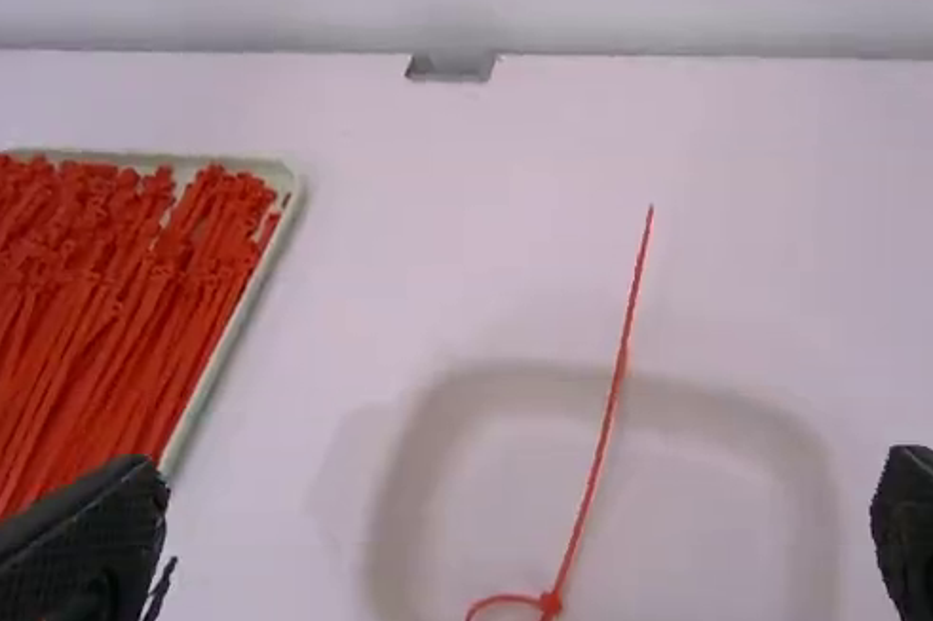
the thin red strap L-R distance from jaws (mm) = right: 10
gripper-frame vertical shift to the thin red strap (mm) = down: 200
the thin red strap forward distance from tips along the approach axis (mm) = 133
